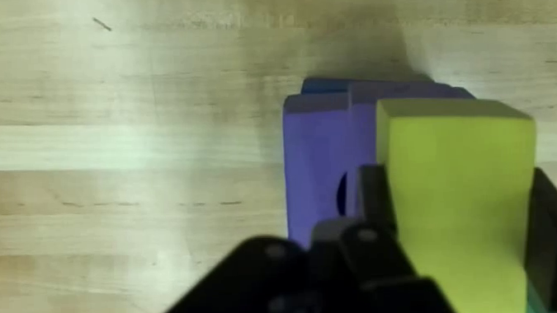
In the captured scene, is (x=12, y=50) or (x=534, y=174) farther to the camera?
(x=12, y=50)

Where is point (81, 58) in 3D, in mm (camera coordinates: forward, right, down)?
(342, -106, -54)

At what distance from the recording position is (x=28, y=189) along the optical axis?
366 mm

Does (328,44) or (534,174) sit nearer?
(534,174)

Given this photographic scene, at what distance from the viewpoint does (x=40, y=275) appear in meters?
0.38

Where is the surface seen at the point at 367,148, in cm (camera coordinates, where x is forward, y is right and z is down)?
(22.3, 3.3, -0.3)

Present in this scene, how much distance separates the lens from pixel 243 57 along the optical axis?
0.33 meters

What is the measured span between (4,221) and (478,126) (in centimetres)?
31.0

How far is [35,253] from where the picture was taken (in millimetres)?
377

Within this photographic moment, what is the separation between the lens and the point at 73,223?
1.214ft

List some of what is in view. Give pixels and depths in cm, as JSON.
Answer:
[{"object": "yellow block", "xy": [462, 166], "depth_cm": 15.0}]

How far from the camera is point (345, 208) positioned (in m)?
0.23

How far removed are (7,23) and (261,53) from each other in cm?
13.7

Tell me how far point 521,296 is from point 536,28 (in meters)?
0.21

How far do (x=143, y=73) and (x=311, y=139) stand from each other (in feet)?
0.49

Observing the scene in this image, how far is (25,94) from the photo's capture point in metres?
0.35

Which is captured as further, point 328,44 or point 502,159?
point 328,44

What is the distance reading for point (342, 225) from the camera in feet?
0.46
